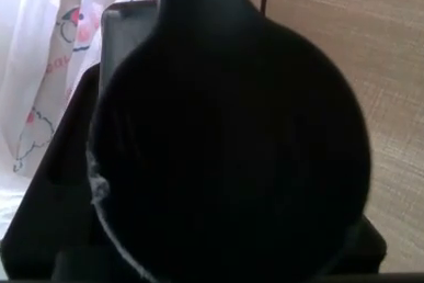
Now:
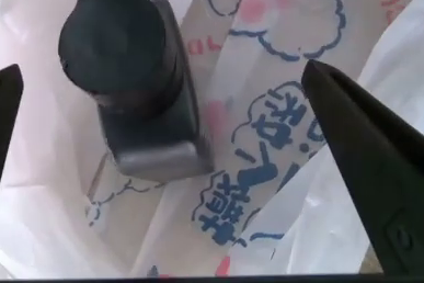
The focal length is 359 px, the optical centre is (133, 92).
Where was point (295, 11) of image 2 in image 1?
[102, 31]
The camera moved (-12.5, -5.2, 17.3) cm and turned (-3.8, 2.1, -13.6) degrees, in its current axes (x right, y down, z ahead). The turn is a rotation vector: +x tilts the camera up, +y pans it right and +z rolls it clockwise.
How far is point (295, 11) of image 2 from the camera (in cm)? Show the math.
Match in image 1: (102, 31)
Lens distortion: small
Without the rotation = (102, 31) rotated by (3.8, -2.1, 13.6) degrees = (107, -1)
Parallax in x = 107 - 295 = -188 px
Pixels from centre = 107 - 133 = -26 px
Depth = (focal length · move right - pixels from centre · move ahead) / parallax = (359 · (-12.5) - (-26) · 17.3) / (-188) = (-4487.5 - (-449.8)) / (-188) = -4037.7 / (-188) = 21.5 cm
